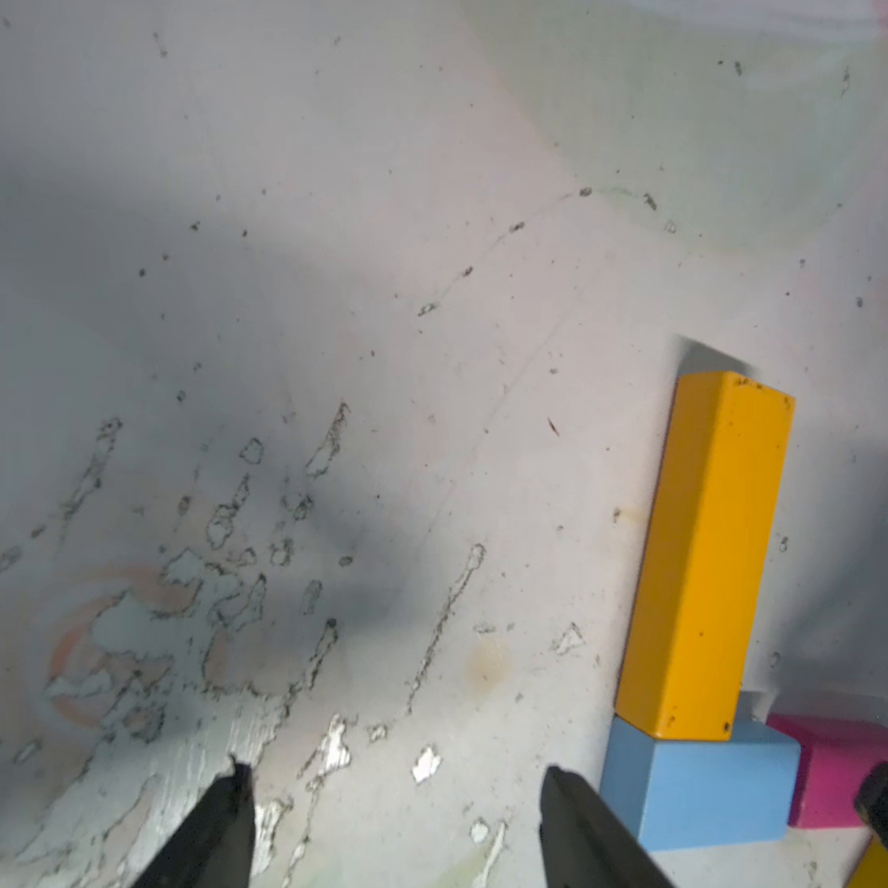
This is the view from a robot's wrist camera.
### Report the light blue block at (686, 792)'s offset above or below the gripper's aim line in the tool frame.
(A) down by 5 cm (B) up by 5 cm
A

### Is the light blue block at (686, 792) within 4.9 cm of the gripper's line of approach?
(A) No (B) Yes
A

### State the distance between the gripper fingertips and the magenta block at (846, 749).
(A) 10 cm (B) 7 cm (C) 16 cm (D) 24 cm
C

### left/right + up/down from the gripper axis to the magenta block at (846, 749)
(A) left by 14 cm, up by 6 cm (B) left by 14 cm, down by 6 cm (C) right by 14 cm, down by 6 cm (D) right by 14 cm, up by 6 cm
C

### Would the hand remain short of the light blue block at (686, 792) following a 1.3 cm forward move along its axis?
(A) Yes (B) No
A

